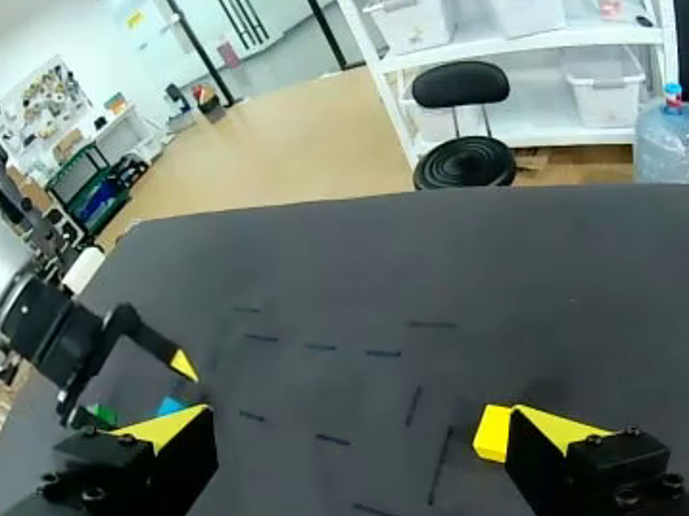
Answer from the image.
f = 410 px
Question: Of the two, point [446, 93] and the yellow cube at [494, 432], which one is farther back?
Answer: point [446, 93]

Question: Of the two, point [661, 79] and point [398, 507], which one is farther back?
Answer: point [661, 79]

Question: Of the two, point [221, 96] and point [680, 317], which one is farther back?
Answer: point [221, 96]

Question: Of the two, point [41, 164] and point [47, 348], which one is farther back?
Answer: point [41, 164]

